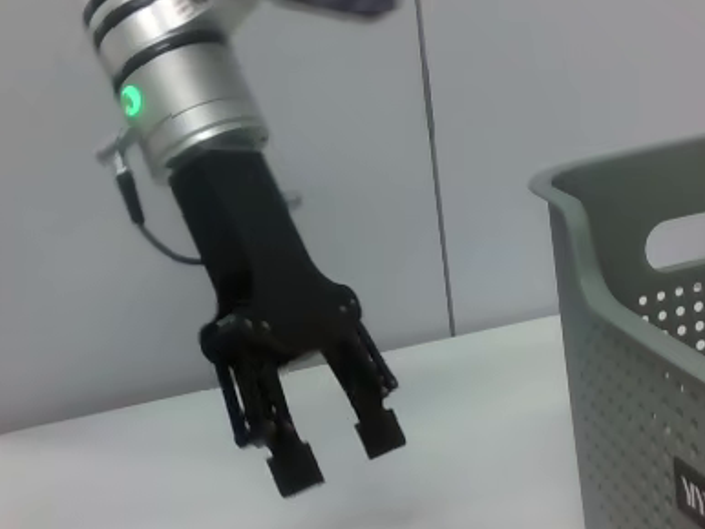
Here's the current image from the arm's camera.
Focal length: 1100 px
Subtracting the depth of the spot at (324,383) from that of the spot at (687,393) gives -44 centimetres.
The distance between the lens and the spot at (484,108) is 87 centimetres.
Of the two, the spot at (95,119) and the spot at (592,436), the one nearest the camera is the spot at (592,436).
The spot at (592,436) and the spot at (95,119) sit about 46 centimetres from each other.
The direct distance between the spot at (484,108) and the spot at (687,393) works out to 50 centimetres.
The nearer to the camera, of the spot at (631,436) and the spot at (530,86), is the spot at (631,436).
